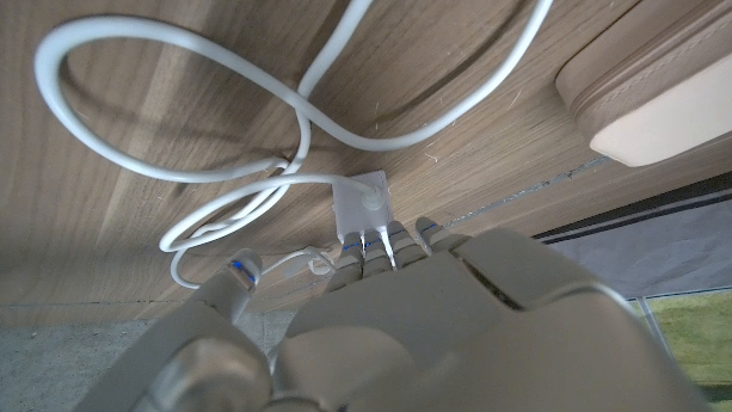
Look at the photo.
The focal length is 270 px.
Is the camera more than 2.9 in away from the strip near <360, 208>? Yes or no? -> Yes.
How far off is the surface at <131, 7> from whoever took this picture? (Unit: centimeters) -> 7.7 cm.
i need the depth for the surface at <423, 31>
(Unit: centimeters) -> 9.8 cm.
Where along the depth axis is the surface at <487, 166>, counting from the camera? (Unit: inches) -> 7.8 in.
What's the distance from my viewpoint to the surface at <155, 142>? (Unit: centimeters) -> 11.9 cm.
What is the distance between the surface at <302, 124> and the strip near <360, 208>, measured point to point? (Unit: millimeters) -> 53 mm.
